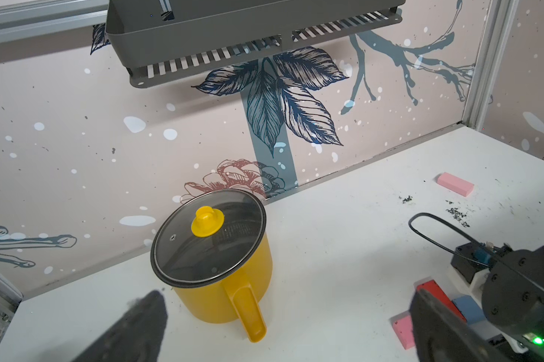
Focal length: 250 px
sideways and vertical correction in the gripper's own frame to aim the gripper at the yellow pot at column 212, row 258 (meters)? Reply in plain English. In the end effector's frame, pointing the fingers straight at the yellow pot at column 212, row 258 calls for a shift of 0.099 m to the left and 0.175 m down.
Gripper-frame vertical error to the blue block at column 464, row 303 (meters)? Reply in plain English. For the arm to point straight at the blue block at column 464, row 303, its up/down shift in the gripper frame is 0.240 m down.
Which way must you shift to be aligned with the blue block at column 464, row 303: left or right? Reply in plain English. From the hand's current position, the blue block at column 464, row 303 is to the right.
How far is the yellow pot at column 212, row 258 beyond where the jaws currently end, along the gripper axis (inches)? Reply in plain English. To be level with the yellow pot at column 212, row 258, the gripper must still advance 7.1 in.
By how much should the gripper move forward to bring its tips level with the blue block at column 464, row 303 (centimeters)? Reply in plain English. Moving straight along its axis, the tool tip reaches the level of the blue block at column 464, row 303 after 16.4 cm.
